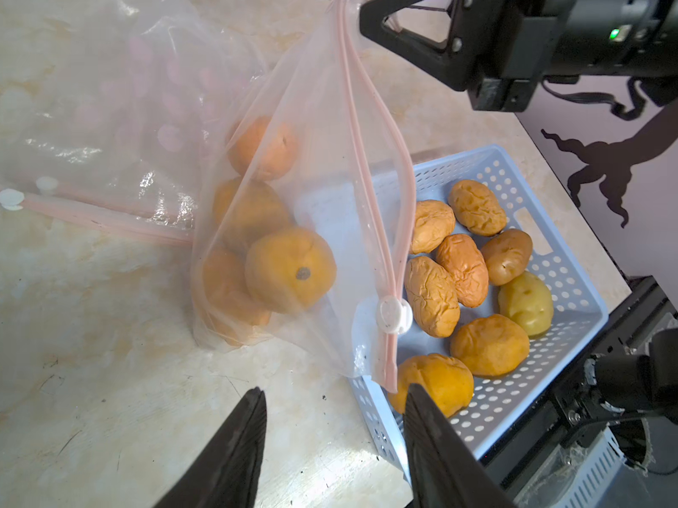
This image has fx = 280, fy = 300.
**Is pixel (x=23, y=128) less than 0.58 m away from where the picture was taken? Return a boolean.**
True

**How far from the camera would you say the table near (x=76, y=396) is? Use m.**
0.226 m

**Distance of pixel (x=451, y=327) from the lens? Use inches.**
12.8 in

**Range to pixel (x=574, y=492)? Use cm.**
35.3 cm

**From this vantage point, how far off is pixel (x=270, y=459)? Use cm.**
25.9 cm

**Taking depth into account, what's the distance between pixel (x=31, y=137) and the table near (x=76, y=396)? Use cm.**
24.3 cm

